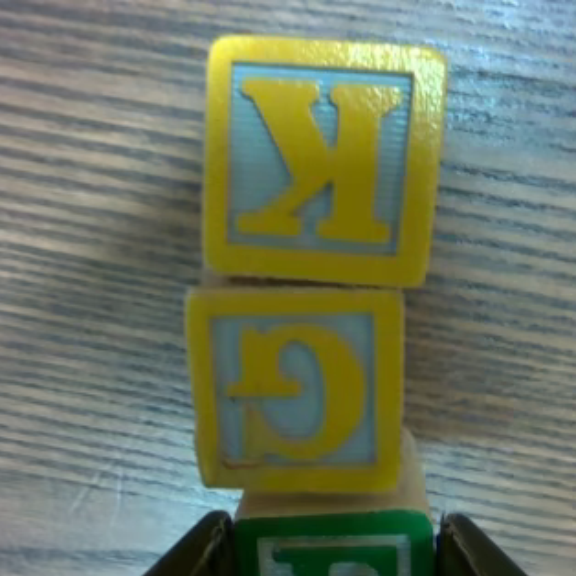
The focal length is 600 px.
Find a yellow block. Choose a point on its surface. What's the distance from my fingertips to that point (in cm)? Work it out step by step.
Where the fingertips would meet: pixel (331, 546), depth ≈ 9.5 cm
Yellow block: pixel (294, 349), depth ≈ 8.1 cm
Ahead = object depth − fingertip depth = 8.1 − 9.5 = -1.4 cm
Right of the fingertips ≈ -0.5 cm
Down from the fingertips ≈ -3.2 cm
Total distance = √(ahead² + right² + down²) = √((-1.4)² + (-0.5)² + (-3.2)²) = 3.5 cm
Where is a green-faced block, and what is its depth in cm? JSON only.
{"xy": [334, 567], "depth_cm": 8.4}
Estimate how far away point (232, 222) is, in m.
0.078
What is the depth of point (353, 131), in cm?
7.5
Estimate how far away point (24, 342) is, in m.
0.115
